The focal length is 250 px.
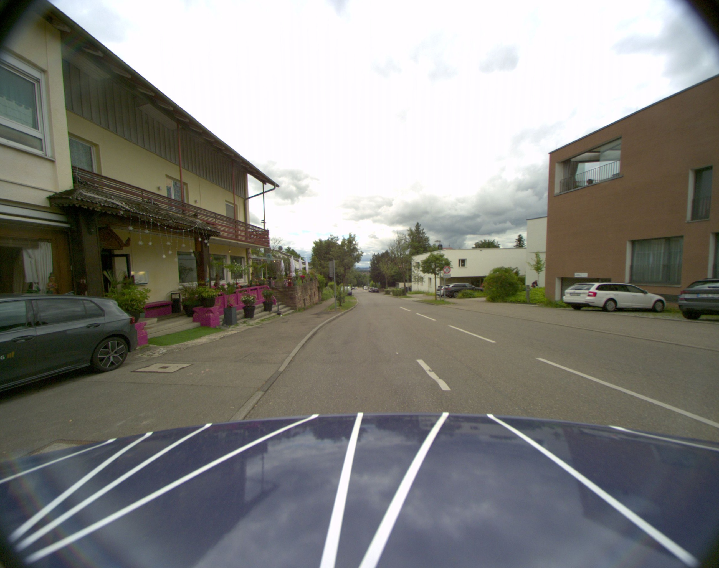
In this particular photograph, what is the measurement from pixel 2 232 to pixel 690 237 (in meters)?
24.7

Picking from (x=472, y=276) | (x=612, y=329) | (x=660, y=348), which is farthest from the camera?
(x=472, y=276)

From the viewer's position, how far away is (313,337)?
28.2ft

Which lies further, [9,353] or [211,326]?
[211,326]

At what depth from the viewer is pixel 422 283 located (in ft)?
190

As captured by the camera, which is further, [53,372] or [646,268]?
[646,268]

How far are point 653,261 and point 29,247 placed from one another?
2546 centimetres

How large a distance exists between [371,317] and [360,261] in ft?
30.9

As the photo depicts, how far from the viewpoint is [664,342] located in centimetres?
744

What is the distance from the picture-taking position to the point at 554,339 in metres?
8.38

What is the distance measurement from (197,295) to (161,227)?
263cm

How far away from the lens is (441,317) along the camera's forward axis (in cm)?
1462

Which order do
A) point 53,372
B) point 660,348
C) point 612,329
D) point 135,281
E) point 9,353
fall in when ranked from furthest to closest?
point 612,329
point 135,281
point 660,348
point 53,372
point 9,353

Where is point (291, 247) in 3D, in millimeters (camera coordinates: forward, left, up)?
(65010, 17857, 10180)

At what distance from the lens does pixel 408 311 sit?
61.5 feet

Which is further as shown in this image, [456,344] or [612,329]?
[612,329]

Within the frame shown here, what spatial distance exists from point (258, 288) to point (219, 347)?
7.31 m

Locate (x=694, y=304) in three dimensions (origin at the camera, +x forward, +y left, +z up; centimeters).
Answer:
(891, -1176, -60)

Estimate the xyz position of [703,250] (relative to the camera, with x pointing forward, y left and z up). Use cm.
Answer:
(1225, -1662, 176)

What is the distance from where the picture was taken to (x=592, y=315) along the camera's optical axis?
13702 millimetres

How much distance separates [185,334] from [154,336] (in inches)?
37.0

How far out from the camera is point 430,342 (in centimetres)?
799

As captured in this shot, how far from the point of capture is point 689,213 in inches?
502
